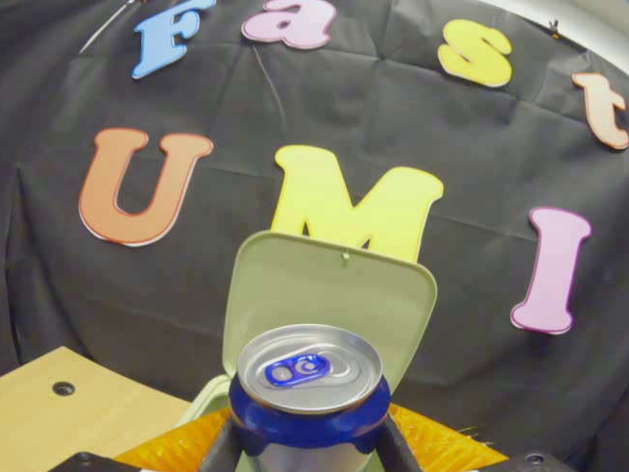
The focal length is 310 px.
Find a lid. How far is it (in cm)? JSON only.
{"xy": [306, 282], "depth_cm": 27.9}
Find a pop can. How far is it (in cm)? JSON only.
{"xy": [306, 389], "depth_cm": 10.1}
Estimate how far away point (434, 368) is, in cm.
57.0
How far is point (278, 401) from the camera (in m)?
0.096
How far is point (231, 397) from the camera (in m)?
0.111
